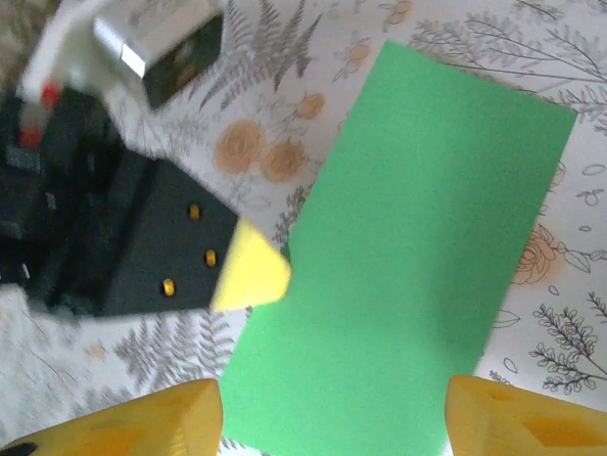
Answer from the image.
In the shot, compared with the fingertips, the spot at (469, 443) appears lower.
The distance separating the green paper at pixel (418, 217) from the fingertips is 11.6 cm.
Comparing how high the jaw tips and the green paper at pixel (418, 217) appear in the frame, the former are lower.
